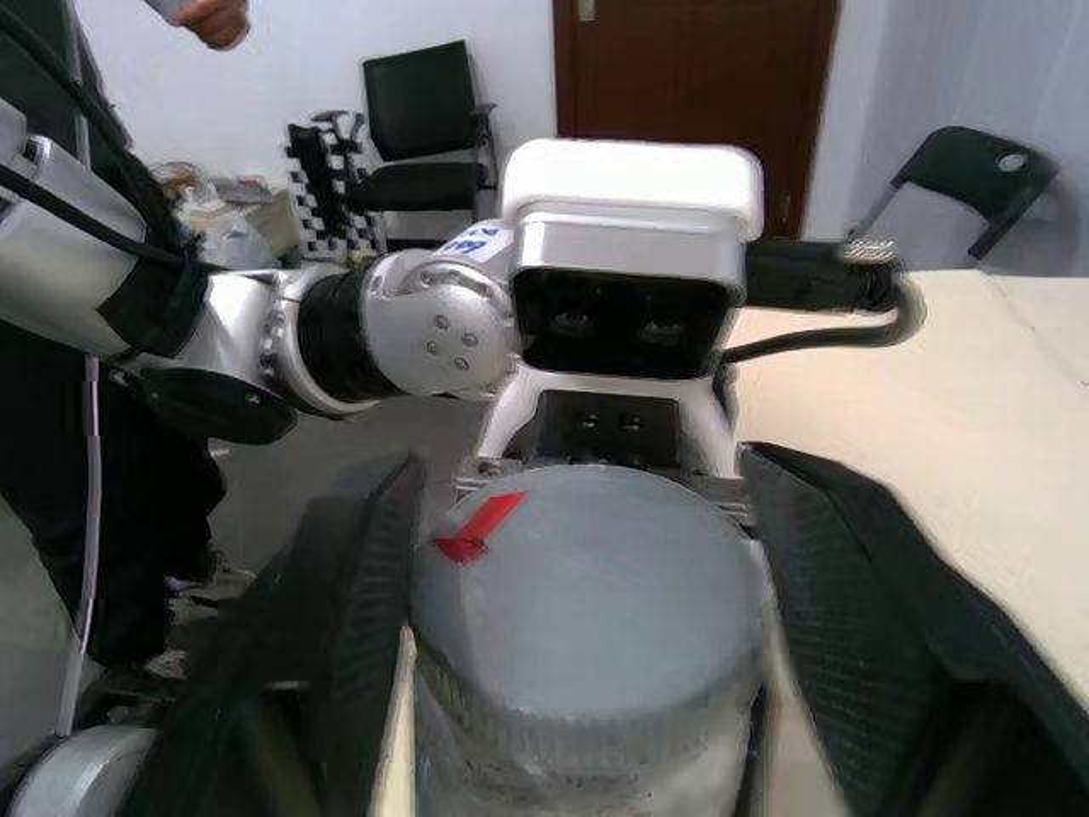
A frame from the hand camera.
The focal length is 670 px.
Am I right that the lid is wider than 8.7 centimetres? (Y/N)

N

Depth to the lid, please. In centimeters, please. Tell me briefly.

Approximately 8.1 centimetres.

